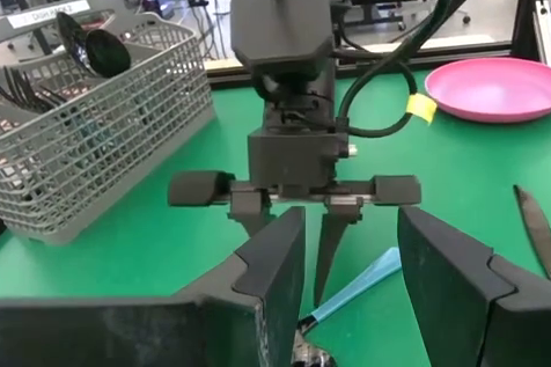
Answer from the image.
For the fingers to point right at the light blue handle, the wrist-cam view says move down.
Relative to the gripper, the dark blade seen at <533, 215> is on the right.
In this image, the light blue handle sits on the gripper's right.
